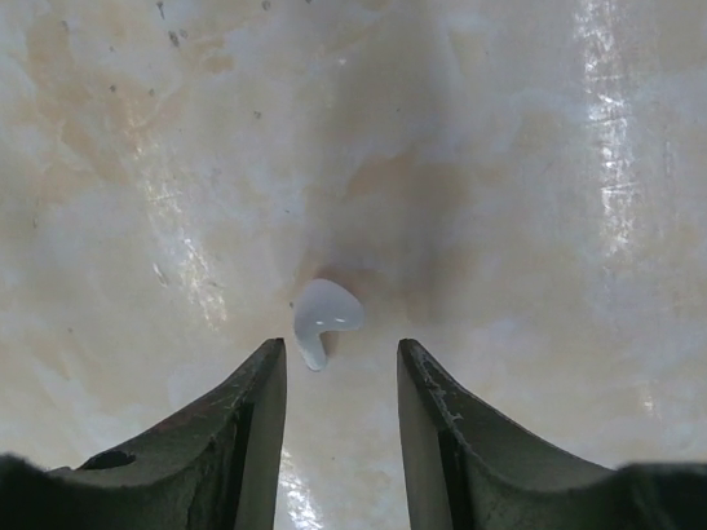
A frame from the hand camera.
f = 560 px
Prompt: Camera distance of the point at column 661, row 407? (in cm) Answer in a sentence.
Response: From the lens, the point at column 661, row 407 is about 16.0 cm away.

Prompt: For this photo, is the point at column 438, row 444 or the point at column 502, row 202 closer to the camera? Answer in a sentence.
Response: Between the point at column 438, row 444 and the point at column 502, row 202, the lens is nearest to the point at column 438, row 444.

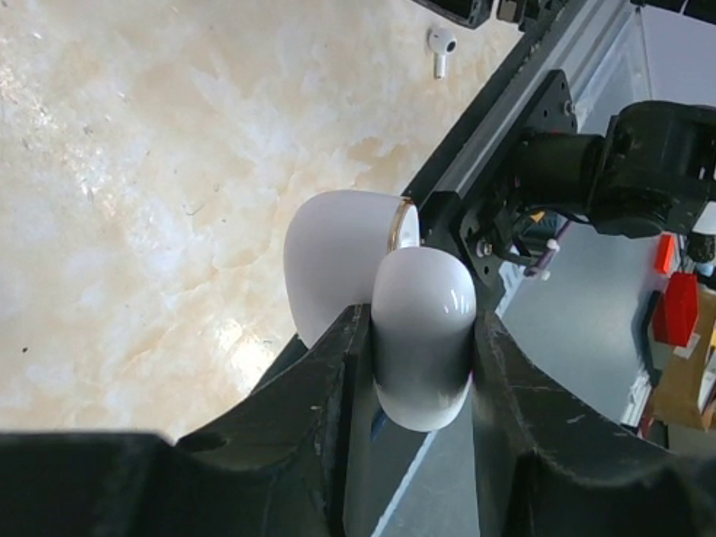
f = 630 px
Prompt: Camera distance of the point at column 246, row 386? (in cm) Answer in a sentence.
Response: From the lens, the point at column 246, row 386 is about 32.6 cm away.

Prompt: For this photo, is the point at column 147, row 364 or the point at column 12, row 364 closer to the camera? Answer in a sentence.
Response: Between the point at column 147, row 364 and the point at column 12, row 364, the lens is nearest to the point at column 12, row 364.

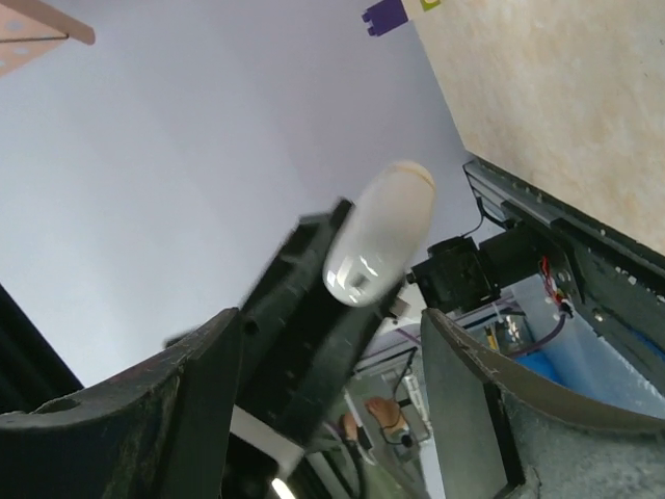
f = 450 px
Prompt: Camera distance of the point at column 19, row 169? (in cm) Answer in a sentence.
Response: From the lens, the point at column 19, row 169 is about 82.9 cm away.

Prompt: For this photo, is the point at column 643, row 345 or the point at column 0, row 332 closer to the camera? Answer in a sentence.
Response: Between the point at column 643, row 345 and the point at column 0, row 332, the lens is nearest to the point at column 643, row 345.

